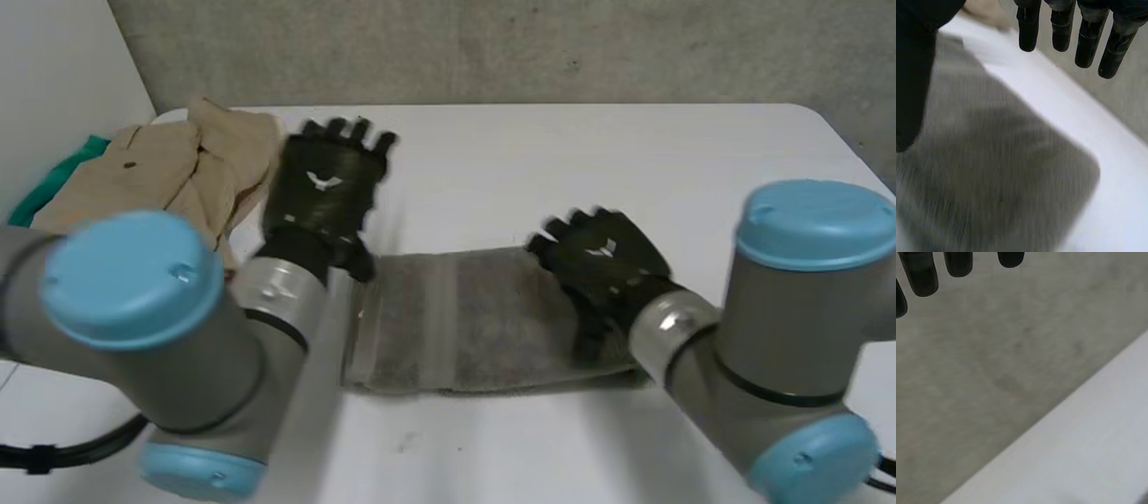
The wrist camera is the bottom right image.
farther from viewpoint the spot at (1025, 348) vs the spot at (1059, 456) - The spot at (1025, 348).
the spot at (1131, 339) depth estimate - 0.77 metres.
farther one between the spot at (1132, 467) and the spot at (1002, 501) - The spot at (1002, 501).
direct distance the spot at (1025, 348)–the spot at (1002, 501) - 0.33 metres.
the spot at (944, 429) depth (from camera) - 0.63 metres.
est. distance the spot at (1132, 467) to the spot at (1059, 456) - 0.15 metres.
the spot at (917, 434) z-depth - 0.61 metres.
